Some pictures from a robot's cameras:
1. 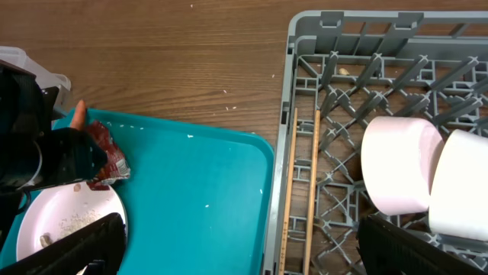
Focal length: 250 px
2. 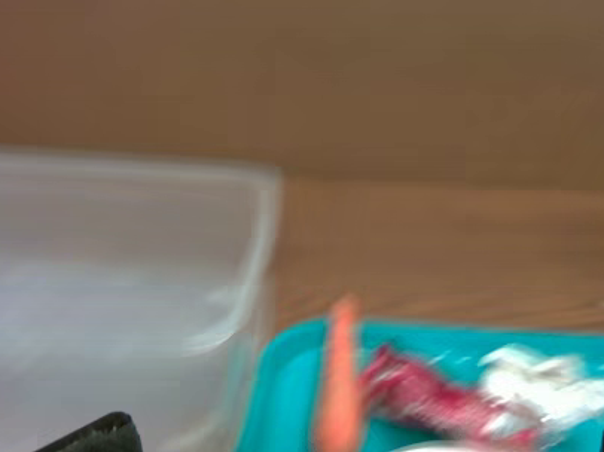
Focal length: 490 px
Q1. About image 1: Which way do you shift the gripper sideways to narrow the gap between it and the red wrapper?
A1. Left

